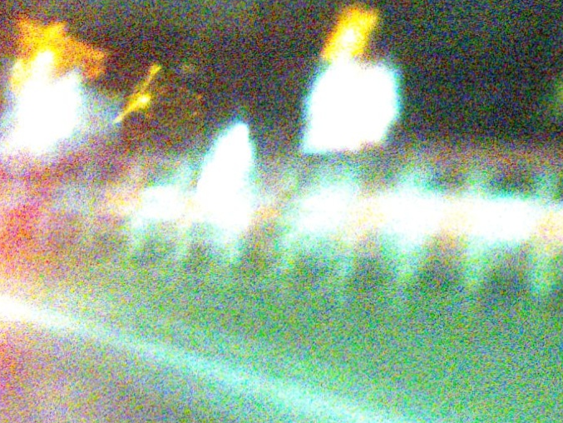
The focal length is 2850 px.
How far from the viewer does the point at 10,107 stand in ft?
107

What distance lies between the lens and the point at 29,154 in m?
32.7

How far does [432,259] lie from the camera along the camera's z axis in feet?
75.1

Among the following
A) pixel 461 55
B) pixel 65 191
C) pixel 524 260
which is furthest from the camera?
pixel 65 191

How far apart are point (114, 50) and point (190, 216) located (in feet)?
16.4

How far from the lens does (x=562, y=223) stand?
69.8ft

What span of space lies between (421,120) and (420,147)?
0.79 ft

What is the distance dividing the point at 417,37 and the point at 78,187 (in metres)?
8.34

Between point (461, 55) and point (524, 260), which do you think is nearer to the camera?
point (524, 260)

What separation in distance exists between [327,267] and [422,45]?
214cm

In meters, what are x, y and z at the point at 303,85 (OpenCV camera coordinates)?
(0.19, -1.12, 25.67)

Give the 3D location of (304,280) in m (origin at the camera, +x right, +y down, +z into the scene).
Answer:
(0.20, 0.61, 25.42)

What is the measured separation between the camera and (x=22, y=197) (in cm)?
3274

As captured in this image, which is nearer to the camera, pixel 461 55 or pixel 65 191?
pixel 461 55

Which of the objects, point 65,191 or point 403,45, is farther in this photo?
point 65,191

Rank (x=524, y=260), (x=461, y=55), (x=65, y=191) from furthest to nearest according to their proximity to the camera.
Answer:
(x=65, y=191) → (x=461, y=55) → (x=524, y=260)

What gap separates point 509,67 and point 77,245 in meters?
8.54

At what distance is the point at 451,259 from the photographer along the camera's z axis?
74.0 feet

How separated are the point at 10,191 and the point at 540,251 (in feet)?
41.7

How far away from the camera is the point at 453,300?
25.2m

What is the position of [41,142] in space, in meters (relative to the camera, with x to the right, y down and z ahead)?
(-2.75, -0.78, 32.66)

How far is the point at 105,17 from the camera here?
32673mm

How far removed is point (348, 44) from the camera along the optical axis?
2536 cm
